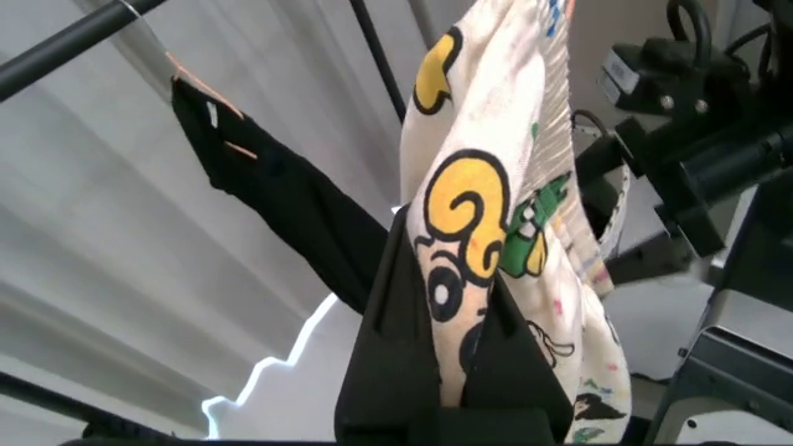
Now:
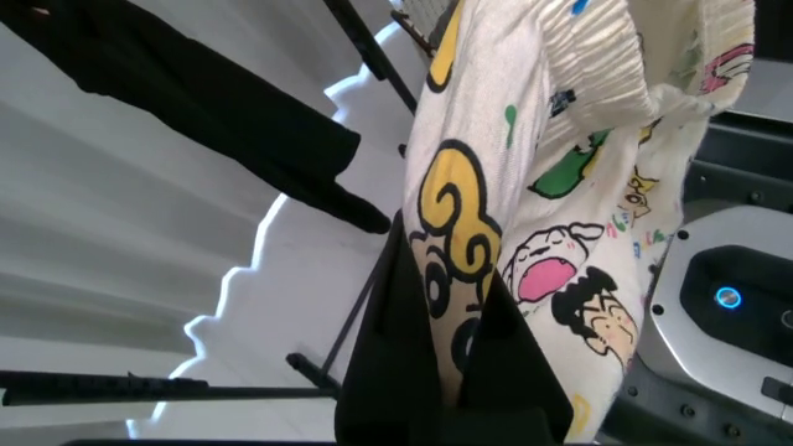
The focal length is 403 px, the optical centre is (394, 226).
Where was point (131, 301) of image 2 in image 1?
[173, 368]
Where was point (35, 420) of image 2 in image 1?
out of view
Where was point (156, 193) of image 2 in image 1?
[228, 276]
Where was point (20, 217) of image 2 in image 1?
[121, 276]
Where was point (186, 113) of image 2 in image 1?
[296, 231]
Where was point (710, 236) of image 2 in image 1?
[714, 430]
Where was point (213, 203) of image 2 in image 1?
[269, 293]
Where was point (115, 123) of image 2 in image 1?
[218, 214]
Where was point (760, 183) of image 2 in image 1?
[756, 394]
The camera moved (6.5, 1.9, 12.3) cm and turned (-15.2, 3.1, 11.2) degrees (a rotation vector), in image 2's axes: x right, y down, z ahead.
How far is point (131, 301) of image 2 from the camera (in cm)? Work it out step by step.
Match in image 1: (173, 368)
Lens distortion: small
With the camera's turn undone = (173, 368) rotated by (15.2, -3.1, -11.2) degrees = (181, 298)
Disparity in x = 181 - 131 = 50 px
Pixels from centre = 181 - 394 = -213 px
Depth = (focal length * move right - pixels from centre * move ahead) / disparity = (403 * 6.5 - (-213) * 12.3) / 50 = (2619.5 - (-2619.9)) / 50 = 5239.4 / 50 = 104.8 cm
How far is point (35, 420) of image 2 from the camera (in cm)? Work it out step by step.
Match in image 1: out of view, so can't triangulate
Depth by eye ≈ 93.6 cm
